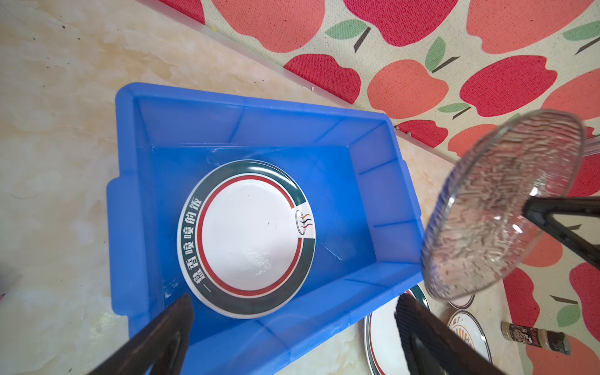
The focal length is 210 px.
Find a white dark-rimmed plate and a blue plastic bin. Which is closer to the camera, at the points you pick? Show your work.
White dark-rimmed plate: at (247, 222), depth ~ 27.0 cm
Blue plastic bin: at (184, 132), depth ~ 23.8 cm
Compare the depths: 23.8 < 27.0
Closer: blue plastic bin
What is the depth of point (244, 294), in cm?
24.4
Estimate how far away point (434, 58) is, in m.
0.40
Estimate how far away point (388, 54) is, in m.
0.40
